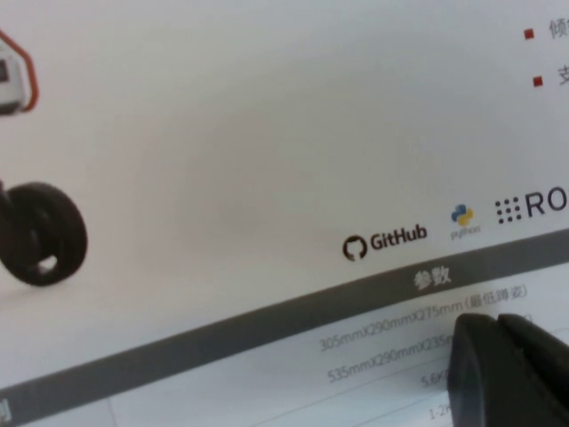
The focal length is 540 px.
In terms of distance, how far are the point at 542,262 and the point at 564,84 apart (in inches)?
1.51

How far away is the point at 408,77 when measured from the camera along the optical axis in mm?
109

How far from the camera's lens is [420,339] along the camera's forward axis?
108 mm

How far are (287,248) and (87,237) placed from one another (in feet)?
0.123

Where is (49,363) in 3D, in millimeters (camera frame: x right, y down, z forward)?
(-43, 26, 100)

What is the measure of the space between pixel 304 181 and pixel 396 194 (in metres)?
0.019

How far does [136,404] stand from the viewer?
0.103m

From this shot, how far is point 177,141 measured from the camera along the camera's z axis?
102 millimetres

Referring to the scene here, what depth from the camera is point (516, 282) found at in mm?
114

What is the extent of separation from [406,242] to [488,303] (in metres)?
0.022

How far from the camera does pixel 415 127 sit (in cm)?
10.9

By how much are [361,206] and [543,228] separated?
41 mm

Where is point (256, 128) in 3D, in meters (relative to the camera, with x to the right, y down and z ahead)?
(-0.005, -0.018, 0.104)

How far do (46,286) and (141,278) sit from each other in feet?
0.056

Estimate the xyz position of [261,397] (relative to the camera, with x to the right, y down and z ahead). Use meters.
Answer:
(-0.004, 0.035, 0.106)

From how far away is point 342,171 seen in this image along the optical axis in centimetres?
10.7

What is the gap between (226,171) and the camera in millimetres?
103

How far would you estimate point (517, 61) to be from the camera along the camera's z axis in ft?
0.370
